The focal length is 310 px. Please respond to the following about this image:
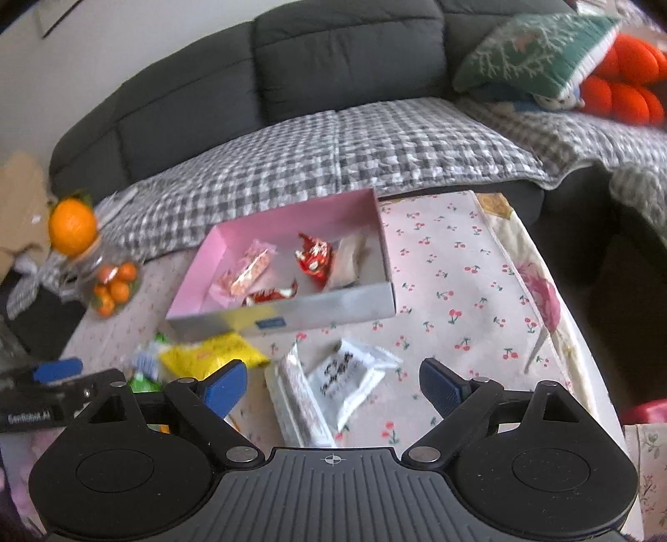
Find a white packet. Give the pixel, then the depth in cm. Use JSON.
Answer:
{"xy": [350, 375], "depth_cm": 24.4}

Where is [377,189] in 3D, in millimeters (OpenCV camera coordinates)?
(62, -142, 435)

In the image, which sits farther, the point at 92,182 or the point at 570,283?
the point at 92,182

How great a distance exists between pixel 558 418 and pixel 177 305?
36.9cm

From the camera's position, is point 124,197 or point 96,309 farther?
point 124,197

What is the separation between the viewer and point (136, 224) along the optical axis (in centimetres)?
52.9

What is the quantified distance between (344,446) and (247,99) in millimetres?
963

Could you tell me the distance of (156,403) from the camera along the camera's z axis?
0.072 metres

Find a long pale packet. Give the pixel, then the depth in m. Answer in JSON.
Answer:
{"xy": [298, 395], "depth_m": 0.226}

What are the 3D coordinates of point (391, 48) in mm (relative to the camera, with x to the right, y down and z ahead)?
(160, -669, 671)

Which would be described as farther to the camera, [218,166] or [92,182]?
[92,182]

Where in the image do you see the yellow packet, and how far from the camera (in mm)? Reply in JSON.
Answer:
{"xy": [212, 352], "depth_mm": 262}

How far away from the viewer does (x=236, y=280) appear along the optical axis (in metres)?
0.365

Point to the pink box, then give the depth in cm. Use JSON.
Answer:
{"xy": [292, 317], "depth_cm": 30.1}

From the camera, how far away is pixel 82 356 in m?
0.396

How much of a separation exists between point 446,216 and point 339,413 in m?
0.293

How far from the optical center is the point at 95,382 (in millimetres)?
168

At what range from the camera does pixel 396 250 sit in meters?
0.370

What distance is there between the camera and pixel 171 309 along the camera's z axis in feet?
1.069

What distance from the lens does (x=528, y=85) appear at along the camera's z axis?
1.423ft

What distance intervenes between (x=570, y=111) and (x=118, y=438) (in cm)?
78.3
